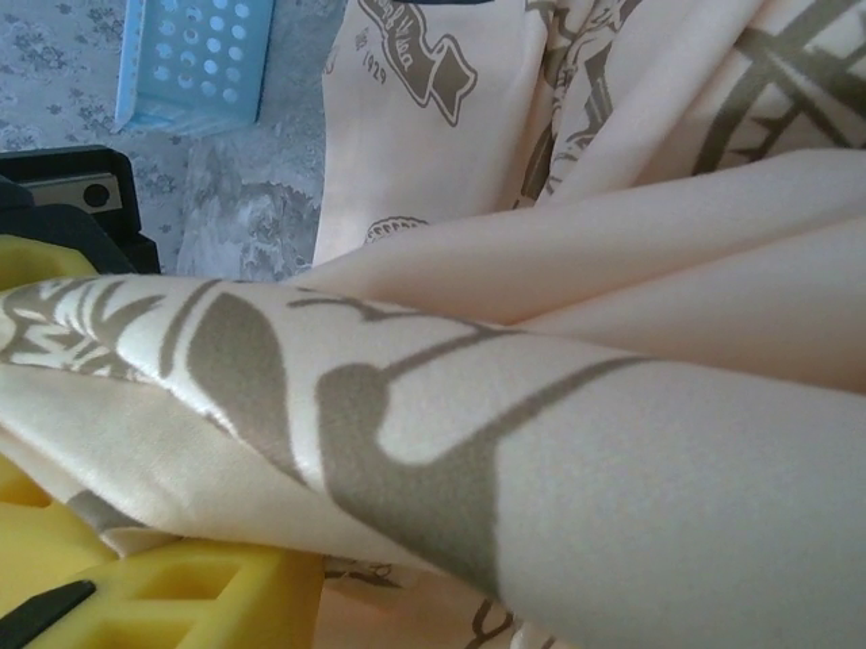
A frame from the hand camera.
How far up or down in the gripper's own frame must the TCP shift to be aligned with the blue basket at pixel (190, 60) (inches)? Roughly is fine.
up: 3
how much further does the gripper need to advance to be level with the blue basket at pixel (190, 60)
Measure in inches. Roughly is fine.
13
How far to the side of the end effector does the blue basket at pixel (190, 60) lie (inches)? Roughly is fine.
left: 7
